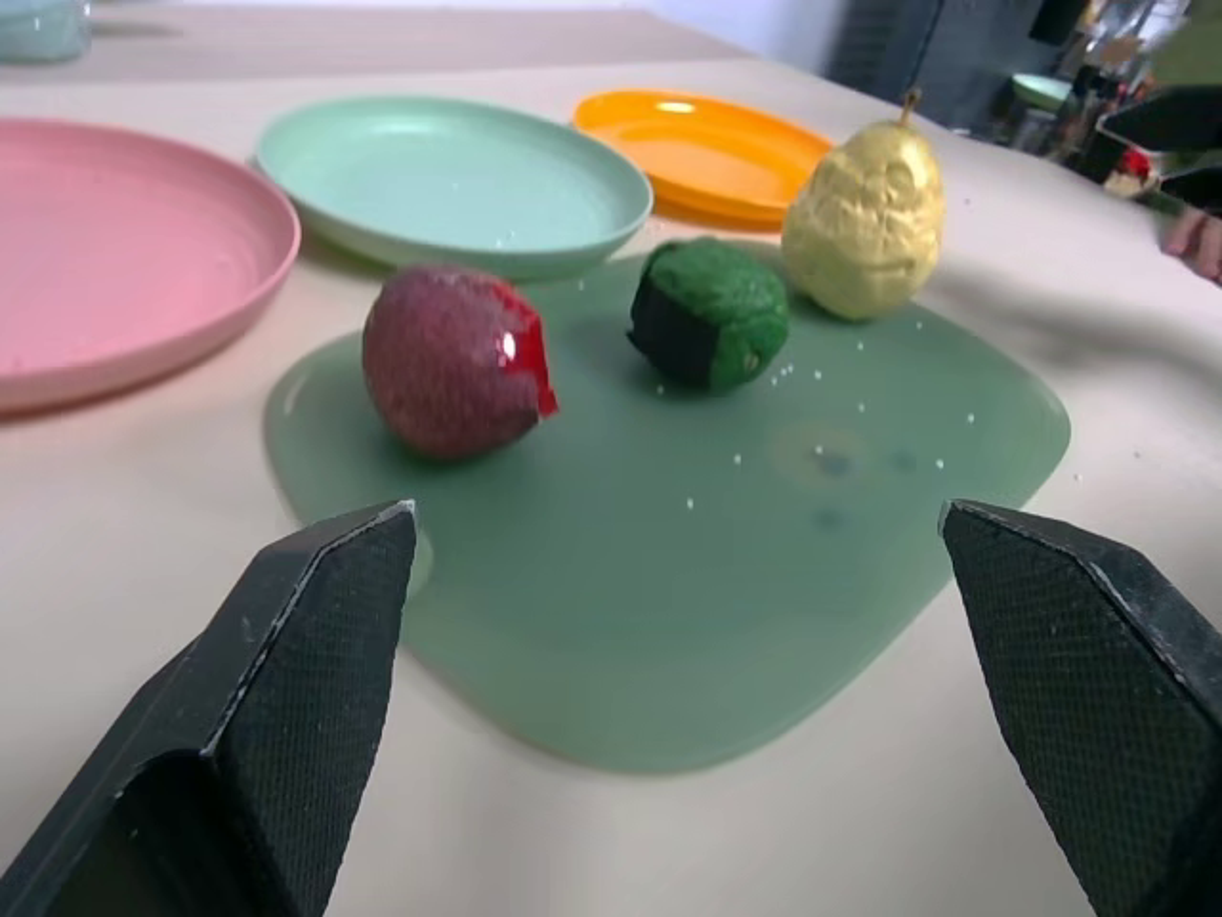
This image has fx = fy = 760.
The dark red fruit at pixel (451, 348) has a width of 5.3 centimeters.
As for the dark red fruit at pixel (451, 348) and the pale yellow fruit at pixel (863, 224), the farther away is the pale yellow fruit.
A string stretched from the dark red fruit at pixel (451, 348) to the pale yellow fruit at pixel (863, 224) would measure 20.5 centimeters.
